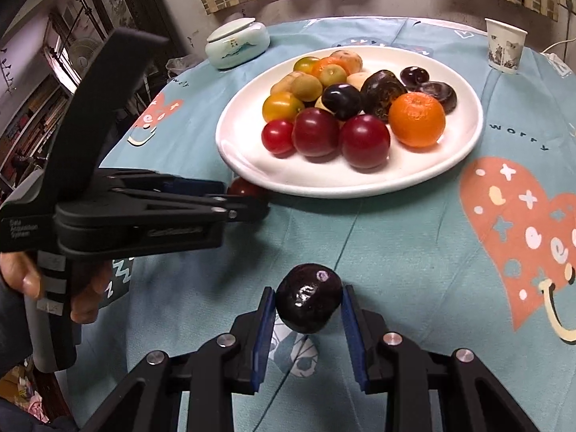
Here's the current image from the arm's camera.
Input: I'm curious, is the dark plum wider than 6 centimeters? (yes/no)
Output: no
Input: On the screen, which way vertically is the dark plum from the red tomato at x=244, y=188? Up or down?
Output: down
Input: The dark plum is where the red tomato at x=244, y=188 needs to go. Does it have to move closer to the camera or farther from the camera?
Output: closer
